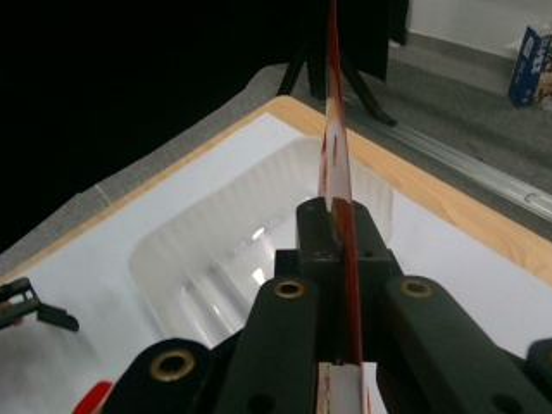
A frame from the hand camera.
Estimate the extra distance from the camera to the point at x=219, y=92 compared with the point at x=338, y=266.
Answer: 142.0 centimetres behind.
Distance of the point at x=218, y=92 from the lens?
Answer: I'd estimate 149.6 centimetres.
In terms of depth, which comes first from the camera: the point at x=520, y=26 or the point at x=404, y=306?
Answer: Closer: the point at x=404, y=306
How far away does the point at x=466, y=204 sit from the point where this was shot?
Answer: Approximately 44.5 centimetres.
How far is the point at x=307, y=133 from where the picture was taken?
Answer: The camera is 58.7 centimetres from the point at x=307, y=133.
